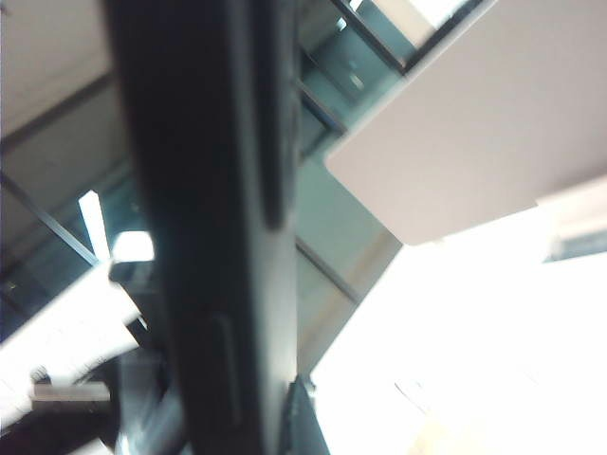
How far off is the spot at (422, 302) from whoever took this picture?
Its depth is about 0.86 meters.
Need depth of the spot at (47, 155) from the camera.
Depth: 2.84 meters.
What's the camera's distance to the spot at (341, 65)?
It's about 3.78 meters away.
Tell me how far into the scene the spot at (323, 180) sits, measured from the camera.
3.55 meters.
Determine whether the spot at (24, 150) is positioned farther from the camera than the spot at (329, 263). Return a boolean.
false
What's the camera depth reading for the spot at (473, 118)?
About 0.70 meters from the camera.
